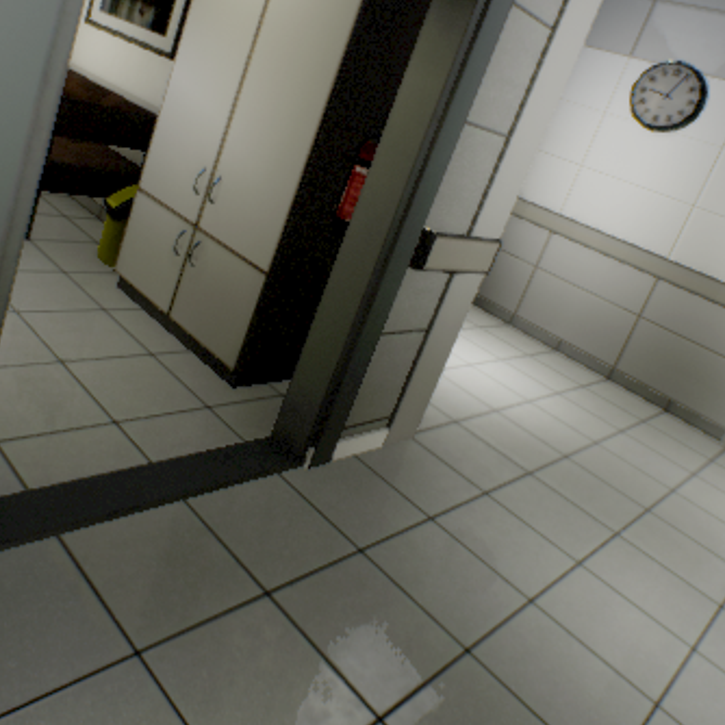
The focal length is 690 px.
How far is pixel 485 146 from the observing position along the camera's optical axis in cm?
295

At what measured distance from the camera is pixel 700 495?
182 inches

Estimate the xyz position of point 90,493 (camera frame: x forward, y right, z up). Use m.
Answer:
(2.43, -0.95, -0.43)

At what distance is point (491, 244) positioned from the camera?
3351 mm

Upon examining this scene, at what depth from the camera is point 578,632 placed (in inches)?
114

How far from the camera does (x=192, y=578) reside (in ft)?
7.65

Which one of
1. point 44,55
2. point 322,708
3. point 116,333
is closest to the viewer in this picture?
point 44,55

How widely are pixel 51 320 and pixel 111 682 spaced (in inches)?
82.2

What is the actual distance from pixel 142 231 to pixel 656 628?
123 inches

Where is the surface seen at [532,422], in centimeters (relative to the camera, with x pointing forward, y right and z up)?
(471, 108, -34)

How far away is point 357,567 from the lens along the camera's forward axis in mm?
2712

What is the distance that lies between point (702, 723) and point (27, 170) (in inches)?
111

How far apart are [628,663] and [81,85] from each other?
494 cm

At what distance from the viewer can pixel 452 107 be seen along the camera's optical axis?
8.49 ft

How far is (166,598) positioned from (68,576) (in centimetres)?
30

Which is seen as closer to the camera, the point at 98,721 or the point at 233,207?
the point at 98,721

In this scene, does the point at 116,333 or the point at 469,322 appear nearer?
the point at 116,333

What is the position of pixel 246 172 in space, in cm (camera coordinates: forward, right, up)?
(331, -58, 95)

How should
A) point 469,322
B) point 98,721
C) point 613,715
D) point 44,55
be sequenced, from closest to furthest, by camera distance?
1. point 44,55
2. point 98,721
3. point 613,715
4. point 469,322

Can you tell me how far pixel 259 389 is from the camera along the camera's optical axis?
365cm

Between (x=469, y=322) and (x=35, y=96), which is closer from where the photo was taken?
(x=35, y=96)

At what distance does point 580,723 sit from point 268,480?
1347mm

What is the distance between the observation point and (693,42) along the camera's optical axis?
5552mm
